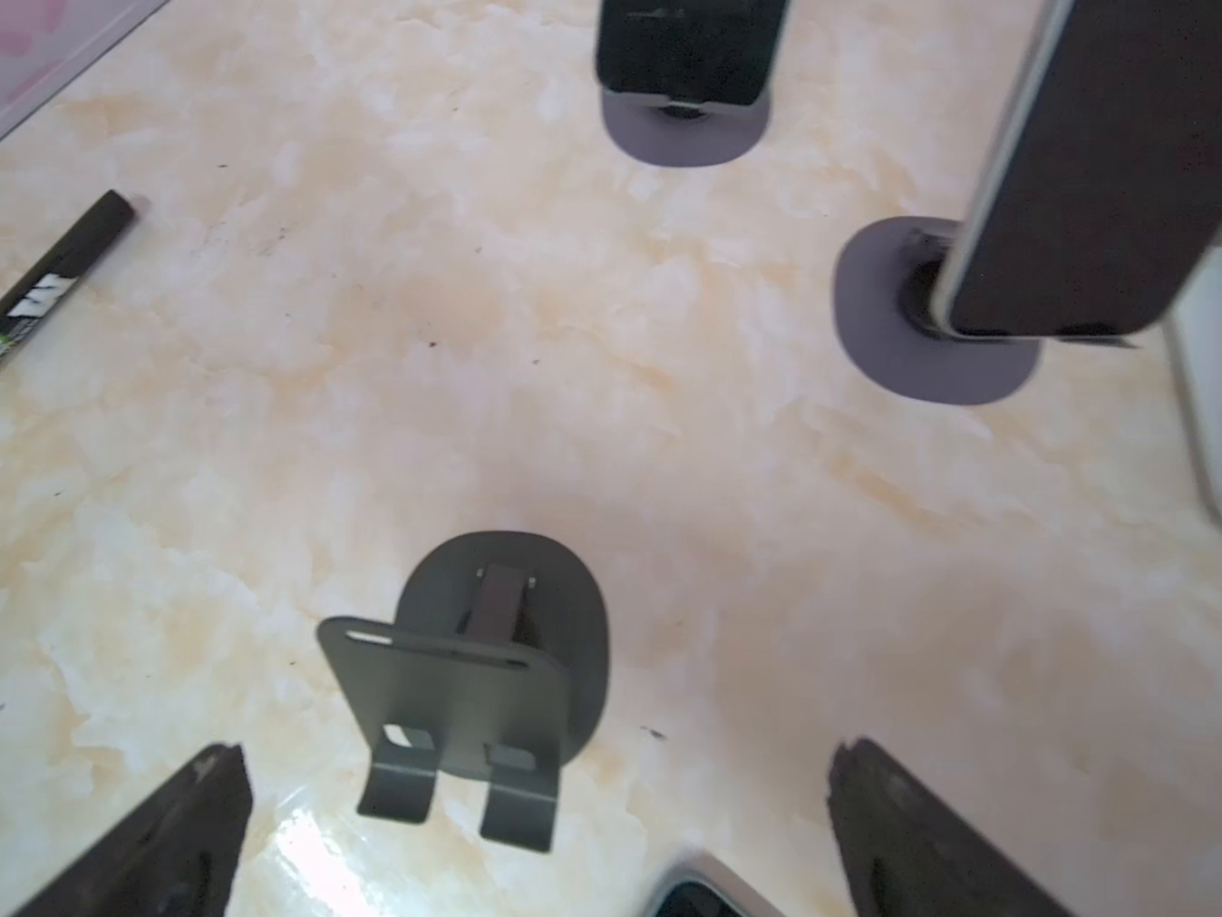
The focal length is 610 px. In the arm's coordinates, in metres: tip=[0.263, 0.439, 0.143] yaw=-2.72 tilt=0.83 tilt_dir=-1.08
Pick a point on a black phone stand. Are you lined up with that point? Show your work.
Black phone stand: at (475, 683)
Where the gripper would land if lowered vertically: (554, 742)
Error right in the picture ≈ -0.017 m
Error up in the picture ≈ 0.013 m
Picture right, in the arm's axes = (cos(yaw), sin(yaw)) = (cos(-2.72), sin(-2.72)) = (-0.912, -0.409)
Picture up, in the arm's axes = (-sin(yaw), cos(yaw)) = (0.409, -0.912)
Move = error right × picture right + error up × picture up = -0.017 × (-0.912, -0.409) + 0.013 × (0.409, -0.912) = (0.021, -0.005) m
Target = tip + move = (0.263, 0.439) + (0.021, -0.005) = (0.284, 0.434) m
Length of the move = √(0.021² + (-0.005)²) = 0.022 m
Lined up (within 0.02 m)? 0.022 ≥ 0.02, so no
